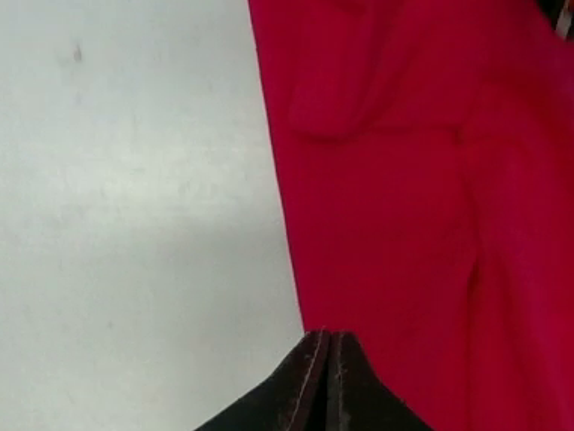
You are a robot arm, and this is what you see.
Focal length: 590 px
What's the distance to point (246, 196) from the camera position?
Estimated at 355 millimetres.
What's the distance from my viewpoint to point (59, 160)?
Somewhere near 347 millimetres.
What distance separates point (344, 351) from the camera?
Point (344, 351) sits about 120 millimetres away.
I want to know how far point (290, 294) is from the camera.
354 millimetres from the camera.
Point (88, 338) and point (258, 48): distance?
Close to 193 millimetres.
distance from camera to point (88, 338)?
About 344 millimetres from the camera.
